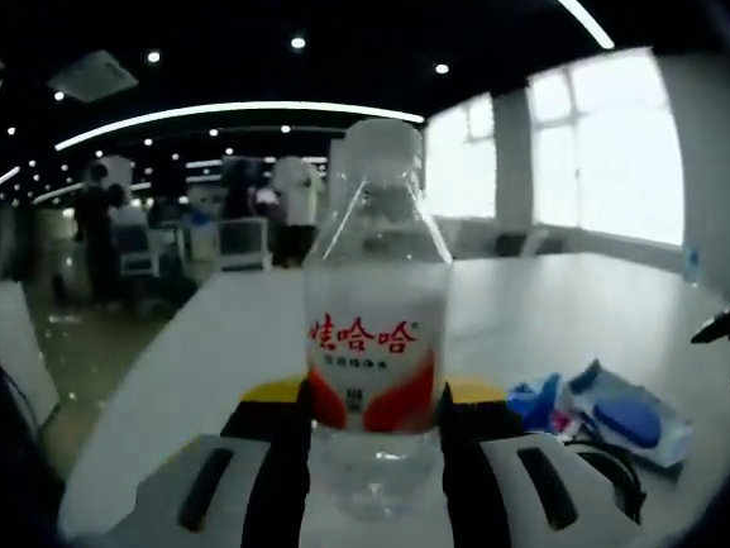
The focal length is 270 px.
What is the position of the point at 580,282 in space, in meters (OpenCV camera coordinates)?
(0.767, 0.040, 0.735)

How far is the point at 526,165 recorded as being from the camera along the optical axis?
94.74 inches

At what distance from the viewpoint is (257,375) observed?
31.3cm

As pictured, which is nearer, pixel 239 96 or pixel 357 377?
pixel 357 377

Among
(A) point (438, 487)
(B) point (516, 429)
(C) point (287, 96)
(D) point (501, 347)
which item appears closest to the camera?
(B) point (516, 429)

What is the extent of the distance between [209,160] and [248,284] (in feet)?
16.195

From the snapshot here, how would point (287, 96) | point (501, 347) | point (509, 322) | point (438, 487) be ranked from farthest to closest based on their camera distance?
1. point (287, 96)
2. point (509, 322)
3. point (501, 347)
4. point (438, 487)

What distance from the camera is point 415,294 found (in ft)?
0.258

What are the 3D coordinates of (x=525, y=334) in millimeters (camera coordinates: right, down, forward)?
(291, 113, 418)

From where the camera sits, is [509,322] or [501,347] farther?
[509,322]

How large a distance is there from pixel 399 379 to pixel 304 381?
46 mm

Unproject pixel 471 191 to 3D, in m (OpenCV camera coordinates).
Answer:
(1.494, -1.152, 3.452)

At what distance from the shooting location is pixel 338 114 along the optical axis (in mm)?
4337

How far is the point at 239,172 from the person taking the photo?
2621 mm

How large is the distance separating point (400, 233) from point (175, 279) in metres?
2.881

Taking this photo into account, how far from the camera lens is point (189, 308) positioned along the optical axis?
52.5 centimetres

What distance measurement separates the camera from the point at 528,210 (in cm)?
251.1

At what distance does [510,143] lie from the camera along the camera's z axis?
2.555 metres

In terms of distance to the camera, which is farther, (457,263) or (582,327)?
(457,263)

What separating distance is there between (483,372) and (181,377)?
0.406 m

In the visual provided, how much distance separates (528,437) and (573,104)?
304.2 centimetres

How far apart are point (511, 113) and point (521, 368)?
10.751ft

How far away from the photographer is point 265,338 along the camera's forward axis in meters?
0.420
